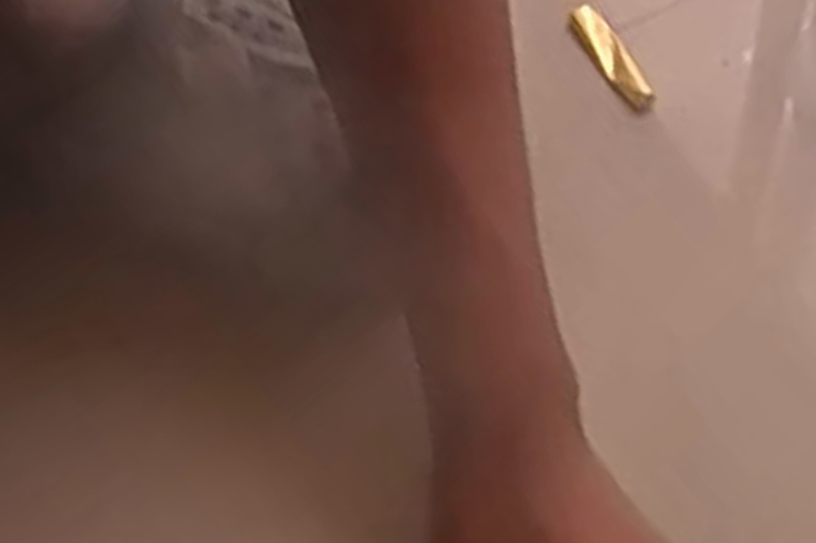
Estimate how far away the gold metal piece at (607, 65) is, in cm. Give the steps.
Endpoints: (575, 8), (651, 111)
Physical size: about 5.3 cm
Apparent size = sqrt((651 - 575)^2 + (111 - 8)^2) = 128 px
Focal length: about 1340 px
Distance from the camera = focal length * physical size / apparent size = 1340 * 5.3 / 128 = 55.5 cm
